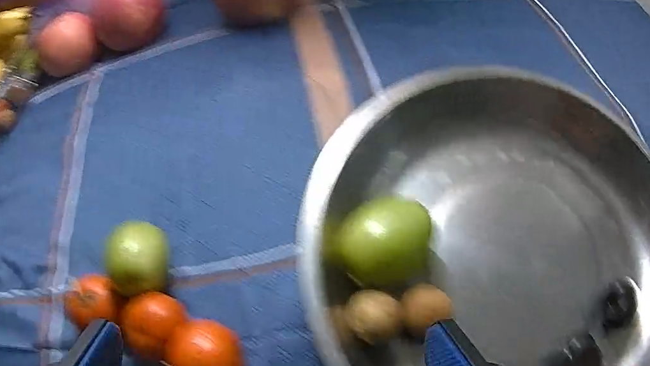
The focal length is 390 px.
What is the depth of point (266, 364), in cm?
19.3
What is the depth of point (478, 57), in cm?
25.3
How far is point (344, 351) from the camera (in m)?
0.159
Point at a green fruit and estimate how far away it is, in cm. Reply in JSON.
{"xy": [384, 237], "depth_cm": 17.6}
